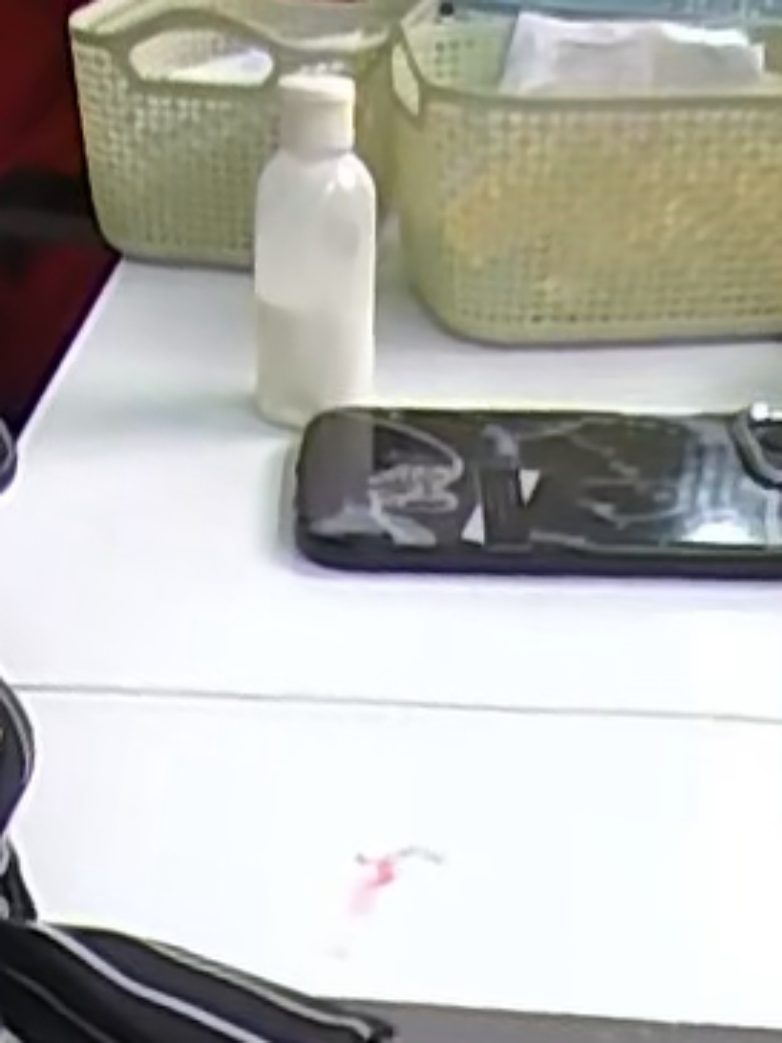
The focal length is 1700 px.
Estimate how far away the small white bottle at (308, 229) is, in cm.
47.8
